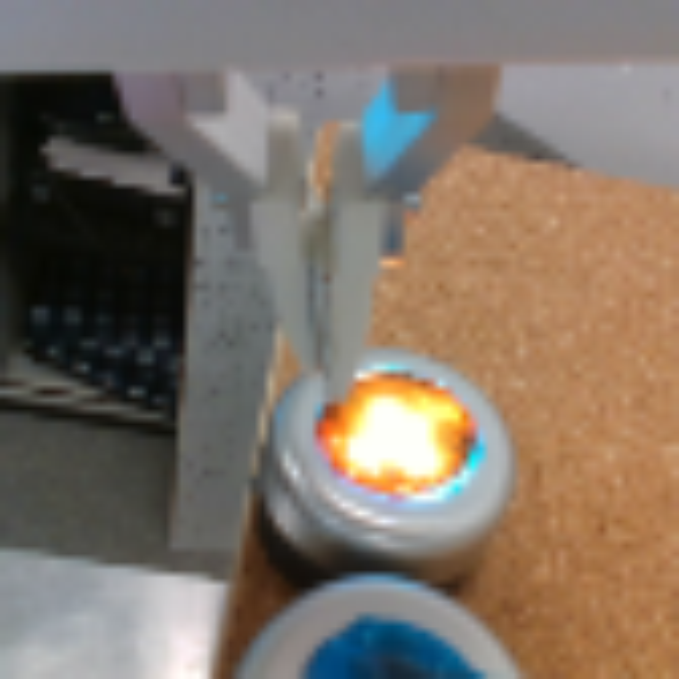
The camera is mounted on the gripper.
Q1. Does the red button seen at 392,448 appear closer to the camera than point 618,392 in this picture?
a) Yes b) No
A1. a

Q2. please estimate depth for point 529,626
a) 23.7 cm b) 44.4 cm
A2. a

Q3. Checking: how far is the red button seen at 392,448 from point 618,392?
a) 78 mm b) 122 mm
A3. b

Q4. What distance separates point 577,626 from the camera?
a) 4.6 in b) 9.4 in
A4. b

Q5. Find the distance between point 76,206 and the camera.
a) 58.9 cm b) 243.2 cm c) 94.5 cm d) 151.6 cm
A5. d

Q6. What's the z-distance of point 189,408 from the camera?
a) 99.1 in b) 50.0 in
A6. b

